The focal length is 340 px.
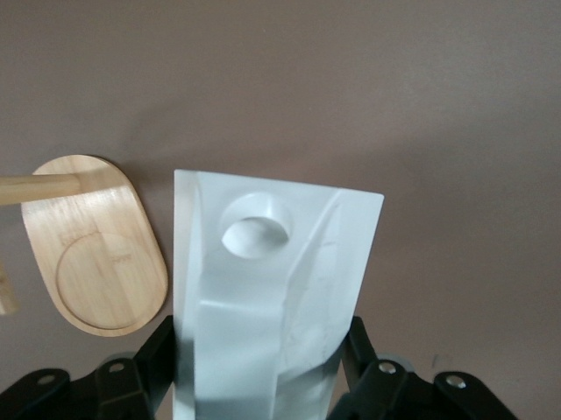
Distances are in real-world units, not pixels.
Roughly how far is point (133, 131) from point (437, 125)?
354mm

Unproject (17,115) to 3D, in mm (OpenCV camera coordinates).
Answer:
(-299, -111, 378)

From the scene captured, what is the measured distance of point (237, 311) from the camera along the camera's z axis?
0.123 meters

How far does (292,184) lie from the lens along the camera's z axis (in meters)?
0.138

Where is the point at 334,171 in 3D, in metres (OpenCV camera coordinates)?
(0.060, -0.051, 0.402)

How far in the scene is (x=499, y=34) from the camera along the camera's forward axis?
0.390m

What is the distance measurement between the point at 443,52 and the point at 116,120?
0.383 meters

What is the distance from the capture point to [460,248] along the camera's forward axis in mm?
422

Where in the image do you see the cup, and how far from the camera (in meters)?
[272, 288], 0.127 meters

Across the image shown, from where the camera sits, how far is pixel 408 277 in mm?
424

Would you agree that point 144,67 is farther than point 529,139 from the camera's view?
No

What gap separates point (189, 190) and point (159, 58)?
30.4 centimetres

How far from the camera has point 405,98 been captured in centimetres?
39.5

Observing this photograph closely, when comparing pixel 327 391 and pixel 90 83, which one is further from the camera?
pixel 90 83

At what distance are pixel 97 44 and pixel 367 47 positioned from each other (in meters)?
0.302

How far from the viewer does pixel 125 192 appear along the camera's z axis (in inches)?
15.13

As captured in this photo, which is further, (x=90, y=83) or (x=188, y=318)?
(x=90, y=83)

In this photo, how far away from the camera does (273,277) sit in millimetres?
129
